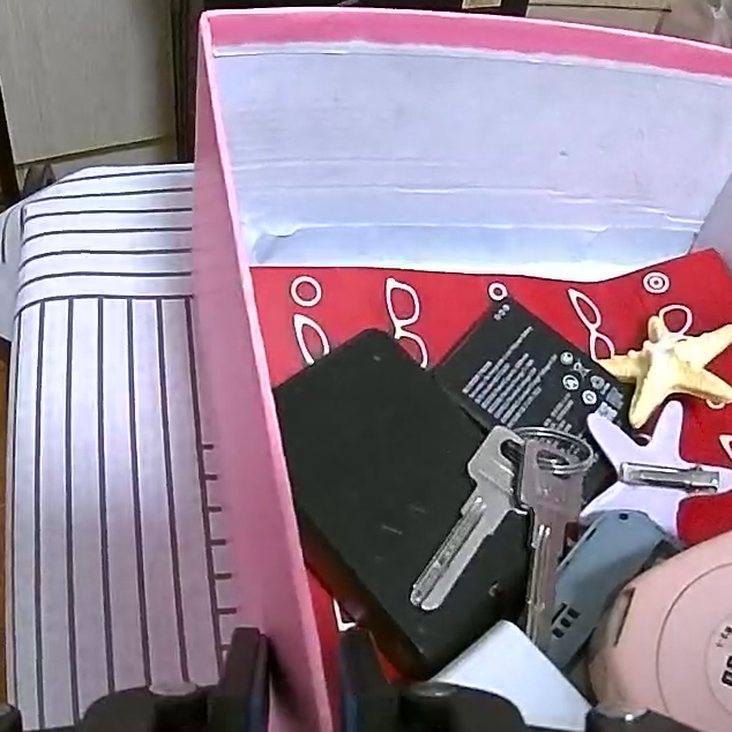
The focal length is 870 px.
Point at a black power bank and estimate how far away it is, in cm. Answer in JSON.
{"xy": [376, 437], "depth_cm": 24.4}
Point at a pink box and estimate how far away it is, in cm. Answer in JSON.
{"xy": [371, 139], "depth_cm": 25.9}
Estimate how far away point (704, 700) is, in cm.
18.6
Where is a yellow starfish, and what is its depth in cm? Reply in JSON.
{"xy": [672, 363], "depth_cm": 27.0}
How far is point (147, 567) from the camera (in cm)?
24.9
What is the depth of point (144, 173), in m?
0.331
